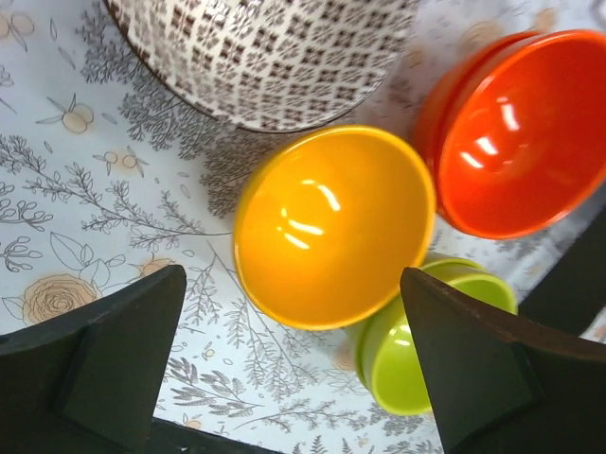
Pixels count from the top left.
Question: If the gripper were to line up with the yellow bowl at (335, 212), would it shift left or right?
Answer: right

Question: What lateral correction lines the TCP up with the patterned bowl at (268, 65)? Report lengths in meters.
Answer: left by 0.012

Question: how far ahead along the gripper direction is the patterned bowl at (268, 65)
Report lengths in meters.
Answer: 0.087

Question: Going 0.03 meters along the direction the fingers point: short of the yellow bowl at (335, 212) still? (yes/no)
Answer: yes

